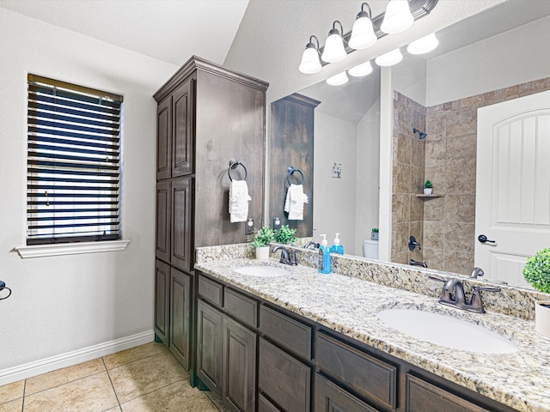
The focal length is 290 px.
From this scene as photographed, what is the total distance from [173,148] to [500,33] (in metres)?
2.09

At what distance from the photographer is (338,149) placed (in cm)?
184

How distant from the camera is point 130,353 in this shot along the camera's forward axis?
8.24 ft

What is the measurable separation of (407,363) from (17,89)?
284 centimetres

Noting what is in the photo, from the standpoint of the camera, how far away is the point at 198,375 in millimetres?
2004

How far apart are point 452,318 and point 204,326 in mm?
1413

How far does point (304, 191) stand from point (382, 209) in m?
0.65

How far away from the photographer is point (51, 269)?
224 centimetres

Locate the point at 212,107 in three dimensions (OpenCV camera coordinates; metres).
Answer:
(-0.44, -0.70, 2.09)

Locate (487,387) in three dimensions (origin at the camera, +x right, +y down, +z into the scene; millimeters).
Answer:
(468, 400, 646)

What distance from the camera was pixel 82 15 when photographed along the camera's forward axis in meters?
2.21

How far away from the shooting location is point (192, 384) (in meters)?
2.04

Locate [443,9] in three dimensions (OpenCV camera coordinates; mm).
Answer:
(780, -907, 1355)

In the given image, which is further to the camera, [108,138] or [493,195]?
[108,138]

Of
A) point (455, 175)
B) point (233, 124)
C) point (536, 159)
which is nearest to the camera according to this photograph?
point (536, 159)

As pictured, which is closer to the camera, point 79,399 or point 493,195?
point 493,195

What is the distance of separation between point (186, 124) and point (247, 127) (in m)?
0.46

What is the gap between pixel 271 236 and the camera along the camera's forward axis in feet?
7.38

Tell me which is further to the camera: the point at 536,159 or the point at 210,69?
the point at 210,69

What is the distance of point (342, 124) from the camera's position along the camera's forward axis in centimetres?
183

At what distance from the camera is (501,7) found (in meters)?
1.18

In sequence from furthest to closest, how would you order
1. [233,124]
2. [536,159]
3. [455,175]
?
[233,124] > [455,175] > [536,159]

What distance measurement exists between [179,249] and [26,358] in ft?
4.44
